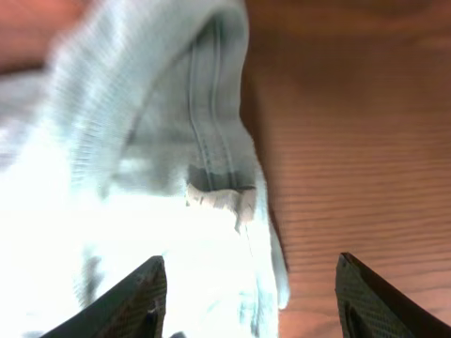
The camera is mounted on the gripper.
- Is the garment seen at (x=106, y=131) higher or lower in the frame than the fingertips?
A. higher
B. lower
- A.
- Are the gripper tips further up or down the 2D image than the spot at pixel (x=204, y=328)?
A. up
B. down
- A.
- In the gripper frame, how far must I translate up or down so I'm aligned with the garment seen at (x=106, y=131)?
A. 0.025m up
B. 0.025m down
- A.
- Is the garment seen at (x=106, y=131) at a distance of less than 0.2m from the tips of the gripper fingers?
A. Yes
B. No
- A.
